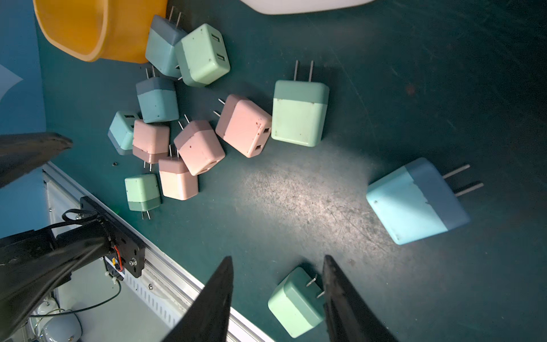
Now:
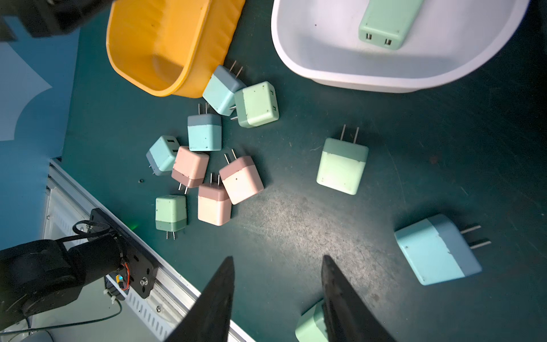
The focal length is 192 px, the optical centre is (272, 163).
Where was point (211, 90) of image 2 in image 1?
[152, 48]
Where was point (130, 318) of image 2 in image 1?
[130, 296]
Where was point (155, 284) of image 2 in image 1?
[146, 263]
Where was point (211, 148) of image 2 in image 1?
[164, 116]
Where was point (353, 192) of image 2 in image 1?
[311, 144]
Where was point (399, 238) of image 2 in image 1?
[370, 193]
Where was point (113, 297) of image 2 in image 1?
[114, 278]
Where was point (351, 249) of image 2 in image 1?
[322, 211]
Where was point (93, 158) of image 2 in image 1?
[72, 147]
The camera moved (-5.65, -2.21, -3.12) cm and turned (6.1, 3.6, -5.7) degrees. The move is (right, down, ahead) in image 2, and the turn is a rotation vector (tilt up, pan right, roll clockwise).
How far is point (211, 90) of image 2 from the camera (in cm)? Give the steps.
In image 1: (152, 48)
Lens distortion: small, but non-square pixels can throw off triangulation
Estimated depth ~ 24.6 cm
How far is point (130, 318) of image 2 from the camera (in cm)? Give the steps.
In image 1: (130, 296)
Lens distortion: small, but non-square pixels can throw off triangulation
Estimated depth ~ 36.7 cm
